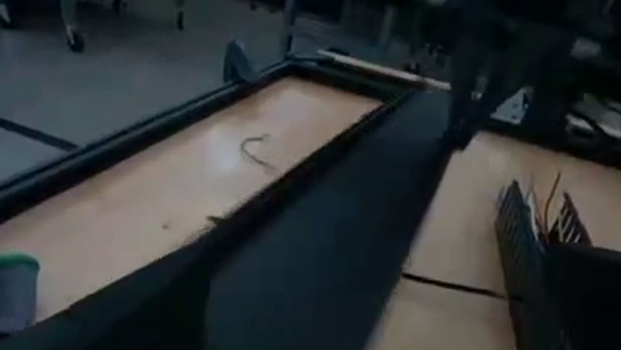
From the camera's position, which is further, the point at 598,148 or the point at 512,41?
the point at 598,148

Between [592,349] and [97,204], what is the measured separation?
36.8cm

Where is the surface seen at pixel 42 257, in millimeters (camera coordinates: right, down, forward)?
(-171, 53, 330)

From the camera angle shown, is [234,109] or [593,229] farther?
[234,109]

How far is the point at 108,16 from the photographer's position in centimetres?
398.5

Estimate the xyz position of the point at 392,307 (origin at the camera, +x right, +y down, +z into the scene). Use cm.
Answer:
(5.5, 8.8, 33.1)

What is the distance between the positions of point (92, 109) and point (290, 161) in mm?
2254

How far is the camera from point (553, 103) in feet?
2.09

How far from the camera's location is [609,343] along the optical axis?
0.08m

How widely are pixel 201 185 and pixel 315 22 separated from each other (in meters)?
3.49

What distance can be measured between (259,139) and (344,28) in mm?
3282

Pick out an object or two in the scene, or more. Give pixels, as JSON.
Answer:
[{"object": "small curled wire scrap", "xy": [248, 147]}]

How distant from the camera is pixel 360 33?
3539 millimetres

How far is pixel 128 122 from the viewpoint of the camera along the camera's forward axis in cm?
241.8

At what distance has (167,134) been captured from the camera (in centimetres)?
50.4

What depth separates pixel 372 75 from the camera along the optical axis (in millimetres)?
746

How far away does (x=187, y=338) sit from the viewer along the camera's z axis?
0.09 metres

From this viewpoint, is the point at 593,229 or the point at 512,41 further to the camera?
the point at 593,229
